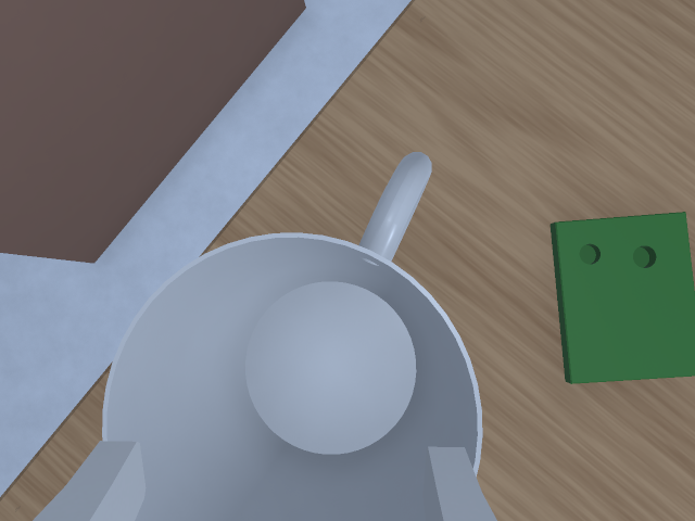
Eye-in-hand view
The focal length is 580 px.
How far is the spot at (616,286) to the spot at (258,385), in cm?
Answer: 16.2 cm
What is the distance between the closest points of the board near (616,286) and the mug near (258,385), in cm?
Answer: 6.2 cm
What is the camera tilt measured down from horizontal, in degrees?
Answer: 85°
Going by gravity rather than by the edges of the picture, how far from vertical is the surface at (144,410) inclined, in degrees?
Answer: 2°
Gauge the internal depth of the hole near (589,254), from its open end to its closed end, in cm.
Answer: 0.5 cm
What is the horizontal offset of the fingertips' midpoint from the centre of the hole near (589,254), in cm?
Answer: 11.6 cm
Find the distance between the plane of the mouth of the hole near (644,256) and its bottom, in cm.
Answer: 0.6 cm
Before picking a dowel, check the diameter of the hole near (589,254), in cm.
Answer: 0.9 cm
